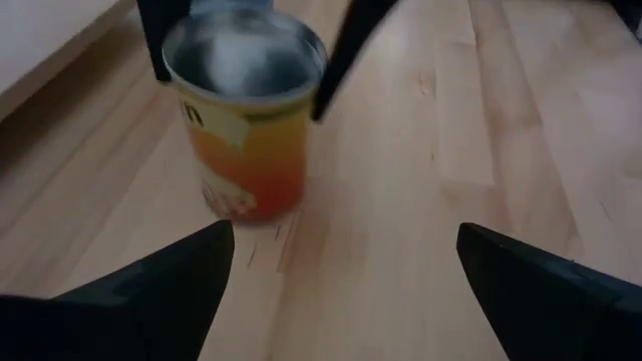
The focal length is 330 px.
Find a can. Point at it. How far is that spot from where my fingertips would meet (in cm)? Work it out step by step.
Where the fingertips would meet: pixel (353, 240), depth ≈ 11.0 cm
Can: pixel (246, 55), depth ≈ 13.5 cm
Forward = object depth − fingertip depth = 13.5 − 11.0 = 2.5 cm
Right of the fingertips ≈ -4.2 cm
Down from the fingertips ≈ -7.3 cm
Distance = √(forward² + right² + down²) = √(2.5² + (-4.2)² + (-7.3)²) = 8.8 cm
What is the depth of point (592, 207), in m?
0.227
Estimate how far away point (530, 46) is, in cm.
35.2
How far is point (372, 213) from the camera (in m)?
0.205
